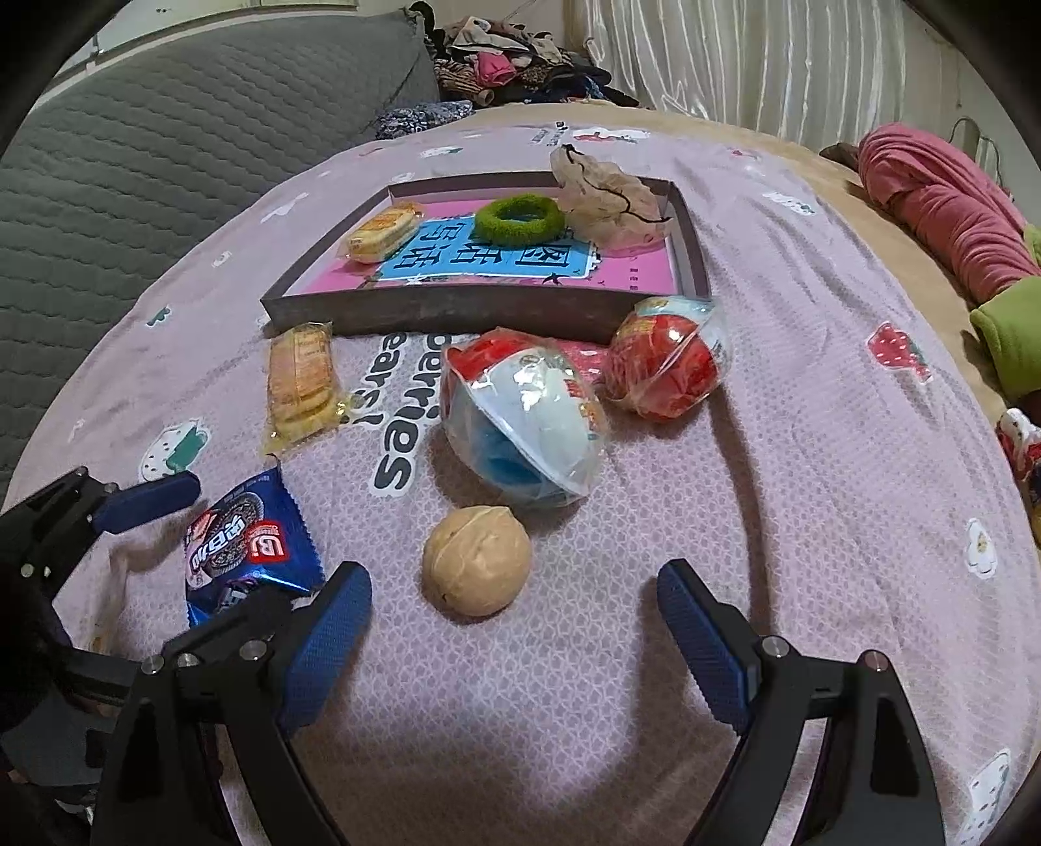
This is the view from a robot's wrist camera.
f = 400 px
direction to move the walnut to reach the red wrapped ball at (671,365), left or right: right
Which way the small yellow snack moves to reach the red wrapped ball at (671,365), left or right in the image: right.
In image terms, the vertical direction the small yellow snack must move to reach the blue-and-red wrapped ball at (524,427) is down.
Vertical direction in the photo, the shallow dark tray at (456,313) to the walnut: down.
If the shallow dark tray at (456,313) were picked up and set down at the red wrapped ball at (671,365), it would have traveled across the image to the right.
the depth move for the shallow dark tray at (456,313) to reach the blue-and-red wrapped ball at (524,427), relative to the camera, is closer
